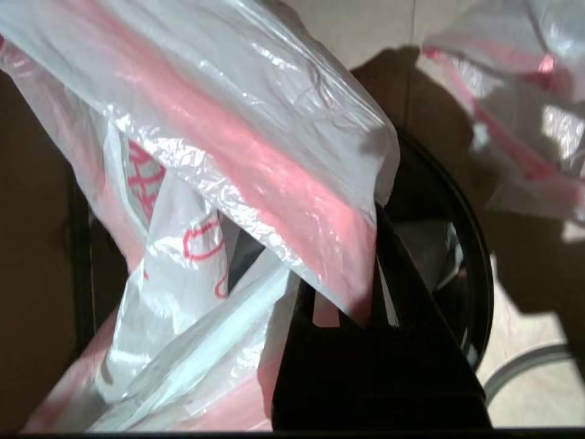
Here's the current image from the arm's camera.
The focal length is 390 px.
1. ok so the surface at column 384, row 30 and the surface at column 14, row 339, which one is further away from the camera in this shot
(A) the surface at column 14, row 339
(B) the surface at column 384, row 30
A
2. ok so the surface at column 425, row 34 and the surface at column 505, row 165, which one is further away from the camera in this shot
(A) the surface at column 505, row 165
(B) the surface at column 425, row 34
B
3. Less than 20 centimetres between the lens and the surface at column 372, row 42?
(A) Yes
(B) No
B
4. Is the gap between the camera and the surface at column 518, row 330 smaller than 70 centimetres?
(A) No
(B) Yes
B
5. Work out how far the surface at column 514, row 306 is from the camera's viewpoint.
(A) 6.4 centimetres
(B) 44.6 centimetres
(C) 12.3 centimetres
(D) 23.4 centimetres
B
